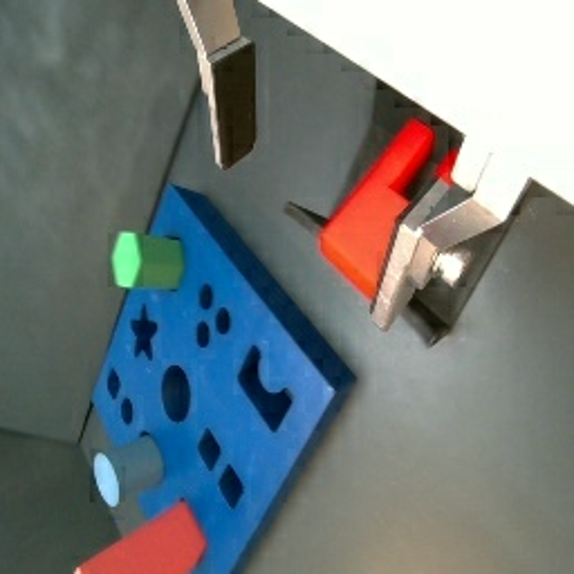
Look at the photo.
The picture puts the point at (303,196) at a depth of thirteen inches.
Given the point at (14,373) and the point at (344,279), the farther one from the lens is the point at (14,373).
The point at (23,117) appears at a camera distance of fifteen inches.
In this photo, of the point at (189,75) and the point at (480,514), the more distant one is the point at (189,75).
The distance from the camera to the point at (274,117) is fourteen inches.
The Euclidean distance from the point at (14,373) to the point at (480,514) measures twenty-two inches.
